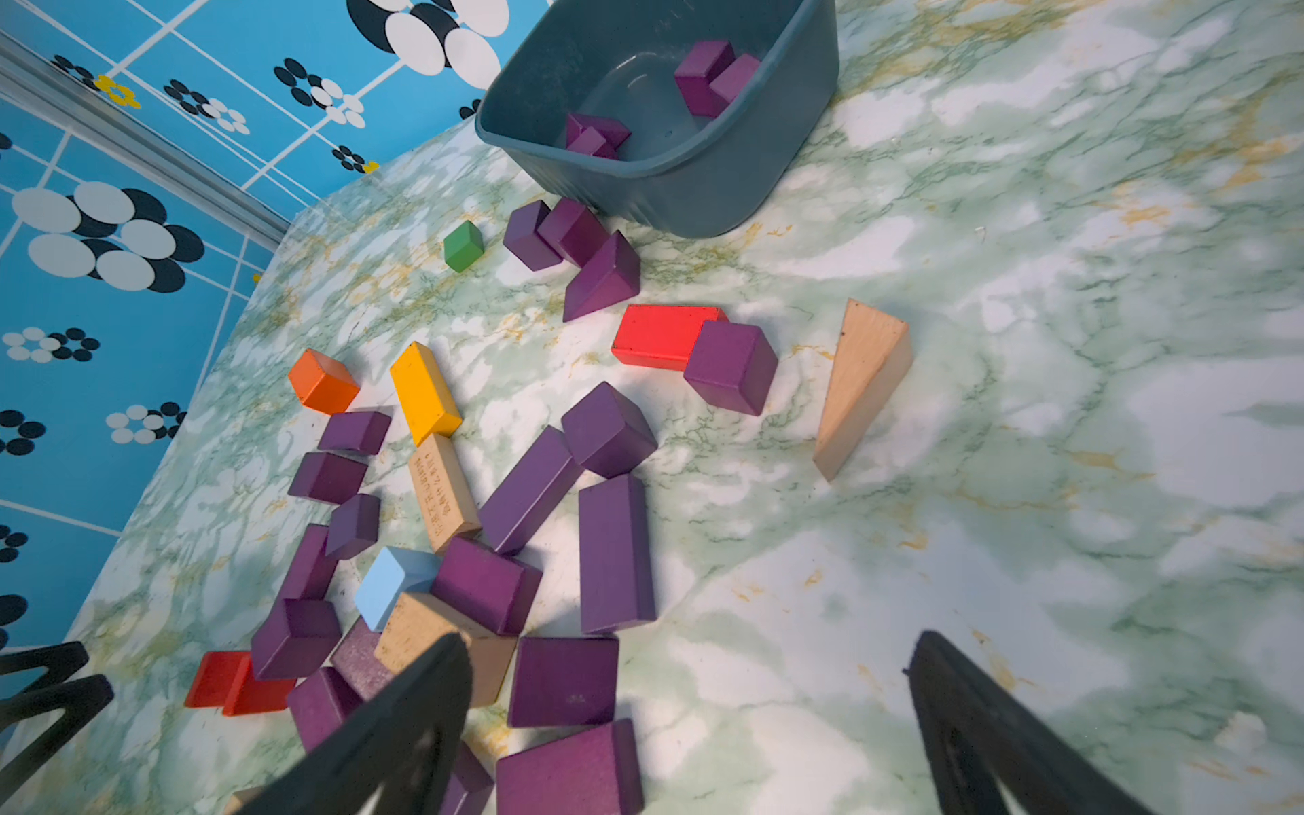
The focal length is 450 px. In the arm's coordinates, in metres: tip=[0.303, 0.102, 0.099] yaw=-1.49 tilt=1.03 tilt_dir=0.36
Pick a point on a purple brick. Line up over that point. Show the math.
Purple brick: pixel (618, 604)
Where the gripper would land: (782, 665)
Offset right in the image ~ -0.063 m
Offset up in the image ~ 0.020 m
Image right, in the arm's axes = (cos(yaw), sin(yaw)) = (cos(-1.49), sin(-1.49)) = (0.081, -0.997)
Image up, in the arm's axes = (-sin(yaw), cos(yaw)) = (0.997, 0.081)
Move = offset right * image right + offset up * image up = -0.063 * (0.081, -0.997) + 0.020 * (0.997, 0.081) = (0.015, 0.064) m
Goal = tip + move = (0.303, 0.102) + (0.015, 0.064) = (0.318, 0.166) m
Length of the move = sqrt(0.015**2 + 0.064**2) = 0.066 m
Lined up already (within 0.02 m)? 0.066 >= 0.02, so no
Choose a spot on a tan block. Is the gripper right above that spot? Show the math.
Tan block: pixel (445, 502)
Where the gripper would land: (782, 665)
Offset right in the image ~ -0.182 m
Offset up in the image ~ 0.075 m
Image right, in the arm's axes = (cos(yaw), sin(yaw)) = (cos(-1.49), sin(-1.49)) = (0.081, -0.997)
Image up, in the arm's axes = (-sin(yaw), cos(yaw)) = (0.997, 0.081)
Move = offset right * image right + offset up * image up = -0.182 * (0.081, -0.997) + 0.075 * (0.997, 0.081) = (0.060, 0.188) m
Goal = tip + move = (0.303, 0.102) + (0.060, 0.188) = (0.363, 0.290) m
Length of the move = sqrt(0.060**2 + 0.188**2) = 0.197 m
Lined up (within 0.02 m)? 0.197 >= 0.02, so no
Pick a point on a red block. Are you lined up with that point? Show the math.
Red block: pixel (659, 332)
Where the gripper would land: (782, 665)
Offset right in the image ~ -0.046 m
Offset up in the image ~ 0.143 m
Image right, in the arm's axes = (cos(yaw), sin(yaw)) = (cos(-1.49), sin(-1.49)) = (0.081, -0.997)
Image up, in the arm's axes = (-sin(yaw), cos(yaw)) = (0.997, 0.081)
Move = offset right * image right + offset up * image up = -0.046 * (0.081, -0.997) + 0.143 * (0.997, 0.081) = (0.139, 0.057) m
Goal = tip + move = (0.303, 0.102) + (0.139, 0.057) = (0.442, 0.159) m
Length of the move = sqrt(0.139**2 + 0.057**2) = 0.150 m
Lined up (within 0.02 m)? 0.150 >= 0.02, so no
